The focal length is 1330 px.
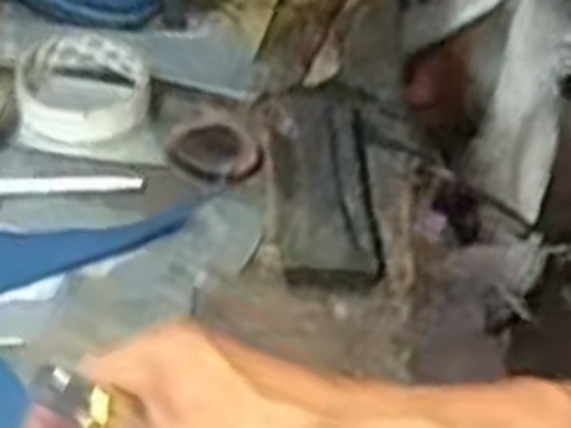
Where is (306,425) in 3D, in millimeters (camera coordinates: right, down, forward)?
(6, 67, 425)

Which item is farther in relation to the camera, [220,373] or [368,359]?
[368,359]

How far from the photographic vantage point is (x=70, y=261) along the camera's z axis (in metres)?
0.748

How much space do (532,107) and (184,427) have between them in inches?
31.03

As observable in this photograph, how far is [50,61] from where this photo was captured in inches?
33.98

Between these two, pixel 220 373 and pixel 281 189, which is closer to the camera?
pixel 220 373

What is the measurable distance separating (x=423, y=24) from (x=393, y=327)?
1.765ft

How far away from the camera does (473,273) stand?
1066 mm

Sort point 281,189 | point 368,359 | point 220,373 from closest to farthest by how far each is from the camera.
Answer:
point 220,373
point 368,359
point 281,189

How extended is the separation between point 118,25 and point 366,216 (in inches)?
10.28

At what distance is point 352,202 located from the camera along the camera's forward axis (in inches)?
31.03

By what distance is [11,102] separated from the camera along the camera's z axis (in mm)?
810

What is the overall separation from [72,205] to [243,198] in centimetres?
10.1

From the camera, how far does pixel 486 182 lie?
1184 mm

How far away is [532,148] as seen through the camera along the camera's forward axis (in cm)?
118.2

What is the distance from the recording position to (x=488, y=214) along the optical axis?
1.125m

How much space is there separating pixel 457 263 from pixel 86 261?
405mm

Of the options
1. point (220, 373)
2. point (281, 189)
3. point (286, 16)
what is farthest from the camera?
point (286, 16)

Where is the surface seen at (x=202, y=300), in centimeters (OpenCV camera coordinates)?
(-4.6, 4.8, 72.9)

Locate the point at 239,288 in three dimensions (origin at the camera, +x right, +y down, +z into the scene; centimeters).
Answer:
(-2.5, 4.1, 73.8)

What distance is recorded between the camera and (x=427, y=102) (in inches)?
51.06

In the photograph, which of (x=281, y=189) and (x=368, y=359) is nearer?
(x=368, y=359)

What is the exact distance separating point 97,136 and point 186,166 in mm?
61
